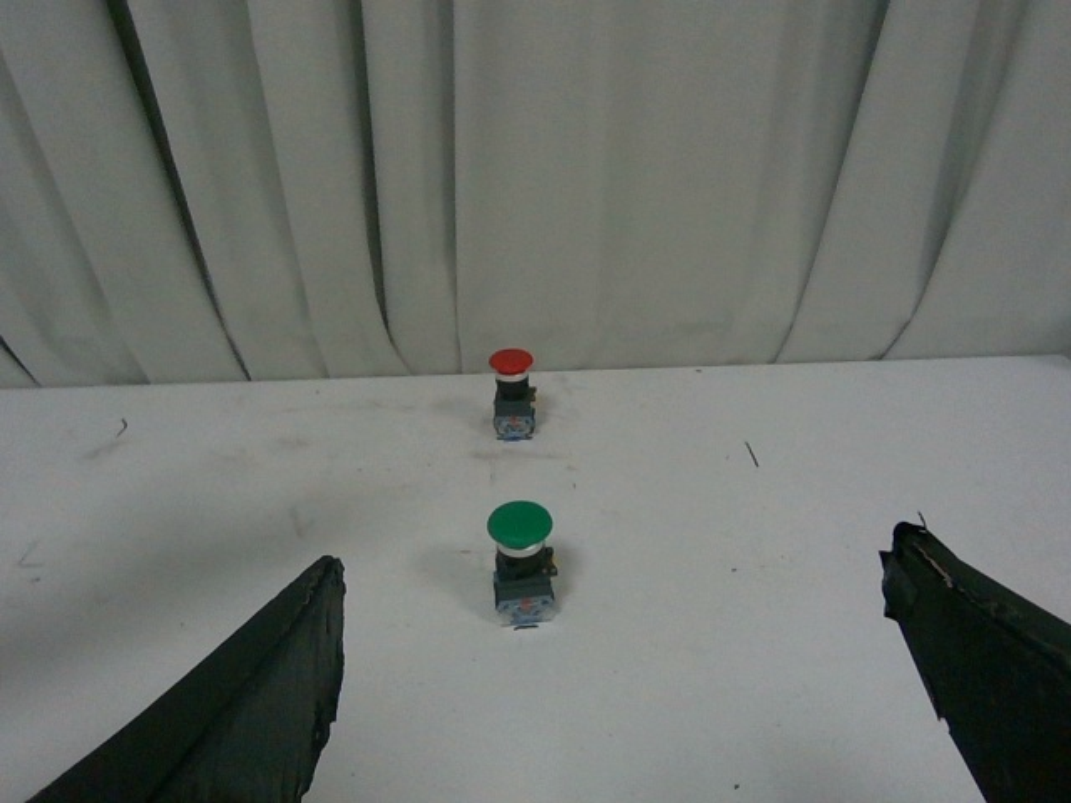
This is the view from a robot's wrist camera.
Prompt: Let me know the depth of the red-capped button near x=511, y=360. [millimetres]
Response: 573 millimetres

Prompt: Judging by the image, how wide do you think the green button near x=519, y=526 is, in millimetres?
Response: 35 millimetres

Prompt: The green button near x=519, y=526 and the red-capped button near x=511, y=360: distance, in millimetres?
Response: 218 millimetres

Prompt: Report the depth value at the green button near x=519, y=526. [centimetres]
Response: 38.5 centimetres

